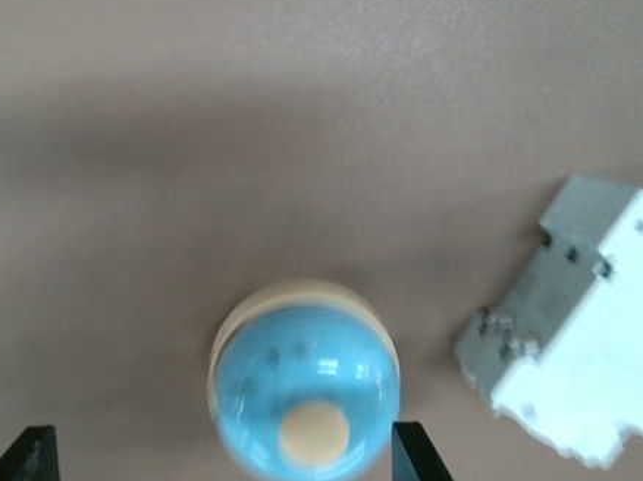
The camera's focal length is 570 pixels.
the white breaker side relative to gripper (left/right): right
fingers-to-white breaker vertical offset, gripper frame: up 2.4 cm
